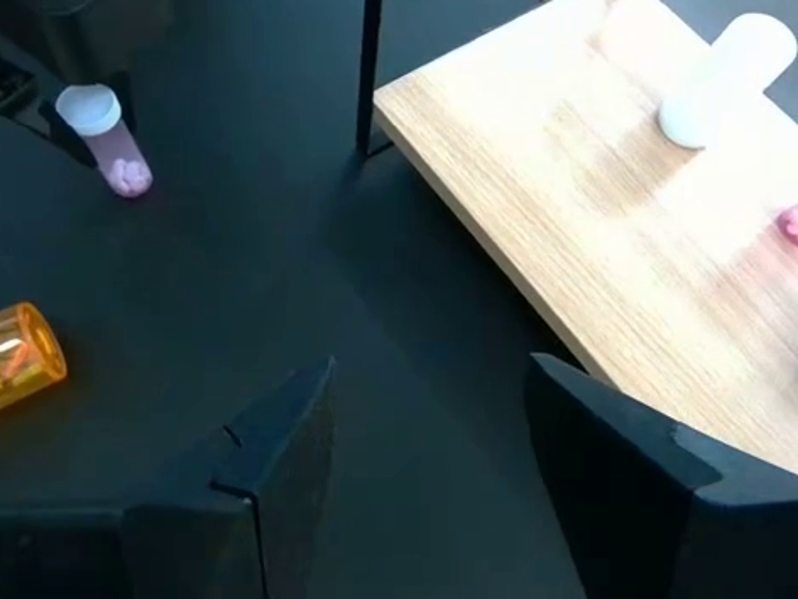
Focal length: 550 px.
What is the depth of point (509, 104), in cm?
29.4
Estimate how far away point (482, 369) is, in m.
0.285
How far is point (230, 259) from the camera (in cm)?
29.5
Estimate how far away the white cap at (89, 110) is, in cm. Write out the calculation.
Real size: about 2.7 cm
Endpoints: (56, 110), (120, 110)
Size in the image = 120 - 56 = 64 px
Distance = focal length * real size / size in the image = 550 * 2.7 / 64 = 23.2 cm
